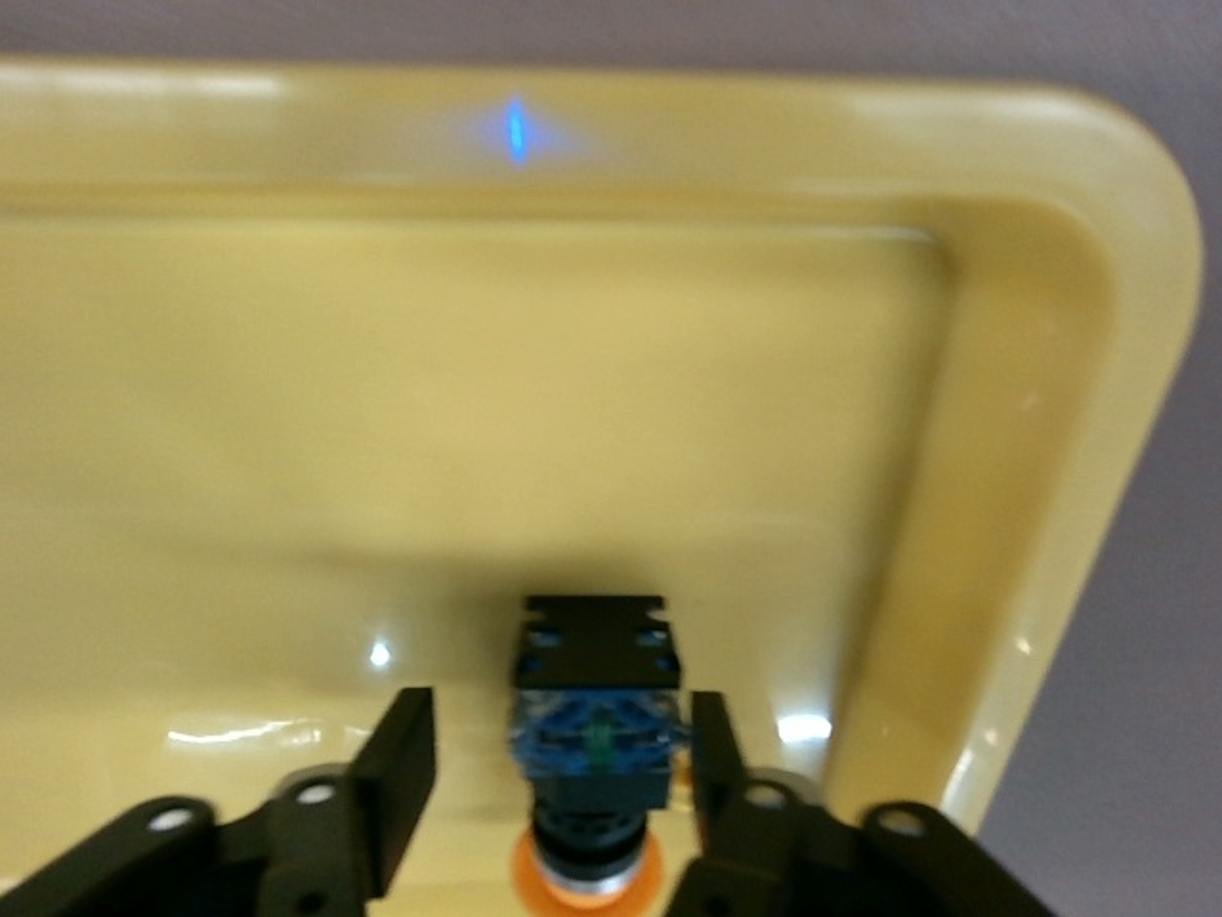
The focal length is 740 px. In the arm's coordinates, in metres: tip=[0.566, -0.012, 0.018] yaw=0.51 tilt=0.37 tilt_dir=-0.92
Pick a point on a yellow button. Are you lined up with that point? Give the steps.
Yellow button: at (592, 719)
Spot straight below the gripper: (567, 730)
Error right in the picture ≈ 0.005 m
Error up in the picture ≈ 0.011 m
Picture right, in the arm's axes = (cos(yaw), sin(yaw)) = (cos(0.51), sin(0.51)) = (0.873, 0.488)
Picture up, in the arm's axes = (-sin(yaw), cos(yaw)) = (-0.488, 0.873)
Move = error right * picture right + error up * picture up = 0.005 * (0.873, 0.488) + 0.011 * (-0.488, 0.873) = (-0.001, 0.012) m
Goal = tip + move = (0.566, -0.012) + (-0.001, 0.012) = (0.565, 0.000) m
Length of the move = sqrt((-0.001)^2 + 0.012^2) = 0.012 m
Lined up (within 0.02 m)? 0.012 < 0.02, so yes
